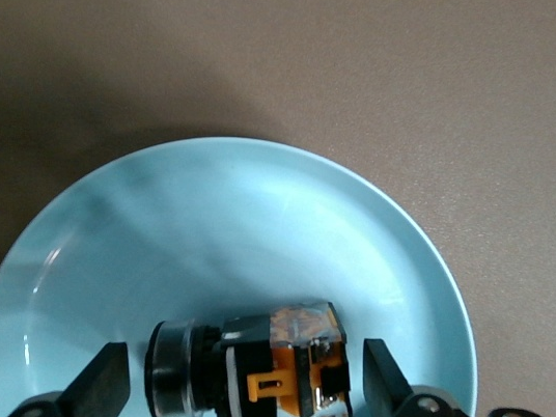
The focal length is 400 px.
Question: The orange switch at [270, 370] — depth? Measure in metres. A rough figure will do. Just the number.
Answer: 0.13

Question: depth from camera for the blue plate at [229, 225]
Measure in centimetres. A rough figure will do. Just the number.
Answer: 15

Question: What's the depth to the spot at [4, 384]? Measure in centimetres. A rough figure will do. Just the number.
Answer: 15

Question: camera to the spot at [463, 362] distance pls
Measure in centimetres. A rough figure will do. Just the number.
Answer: 15

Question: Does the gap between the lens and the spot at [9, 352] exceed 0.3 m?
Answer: no

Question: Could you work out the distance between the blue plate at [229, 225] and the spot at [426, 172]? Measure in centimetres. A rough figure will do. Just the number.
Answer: 8

